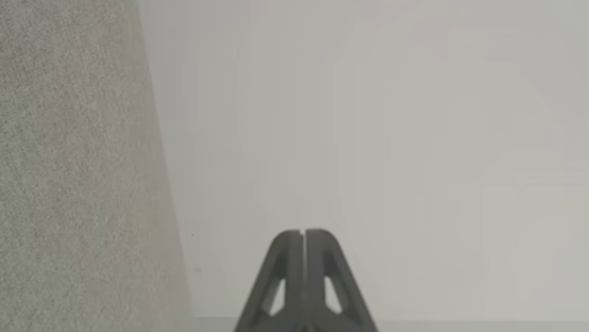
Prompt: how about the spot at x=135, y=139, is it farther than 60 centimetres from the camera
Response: no

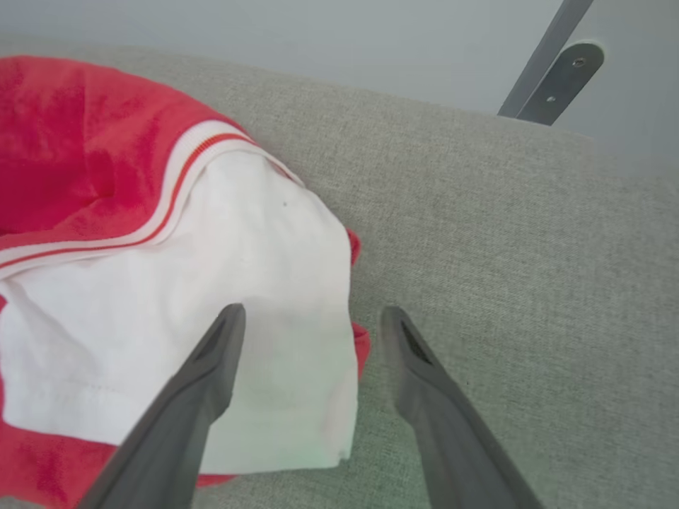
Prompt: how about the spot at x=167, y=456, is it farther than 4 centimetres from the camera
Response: yes

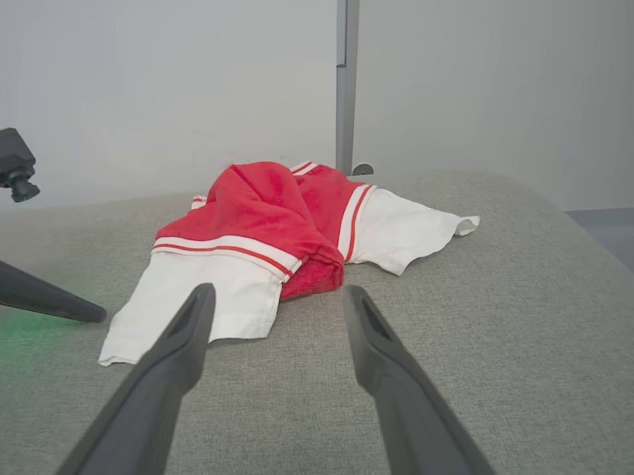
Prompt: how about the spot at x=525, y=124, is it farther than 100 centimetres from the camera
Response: no

